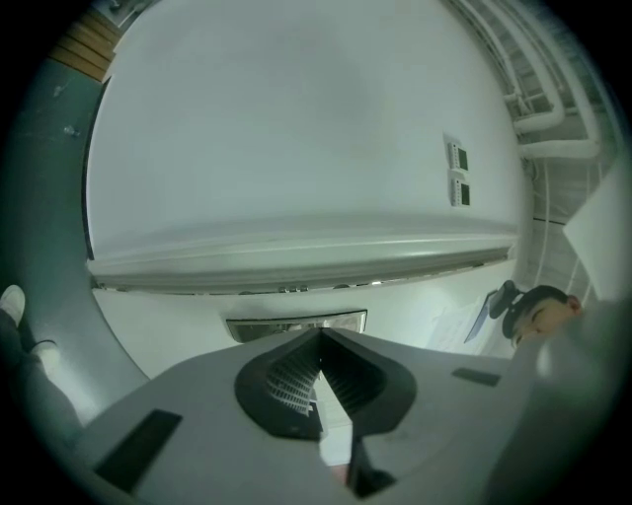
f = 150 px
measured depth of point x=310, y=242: 12.1 in
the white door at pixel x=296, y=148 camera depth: 10.5 in
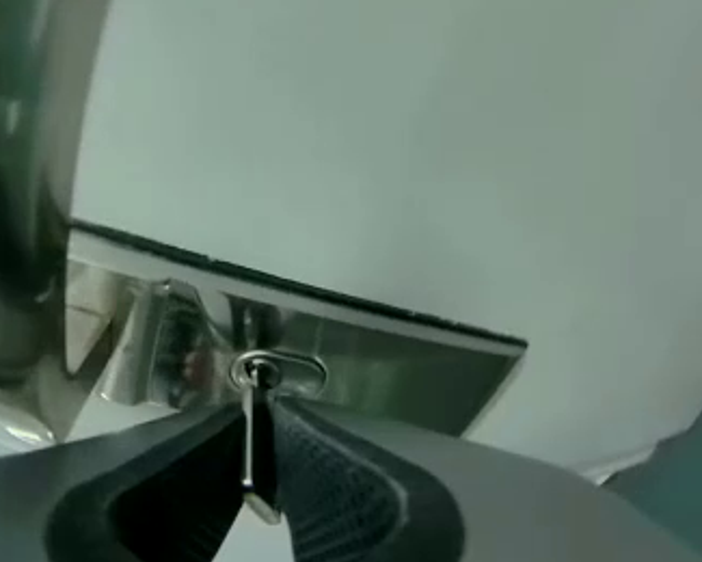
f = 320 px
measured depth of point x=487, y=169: 5.4 in
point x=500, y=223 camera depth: 6.0 in
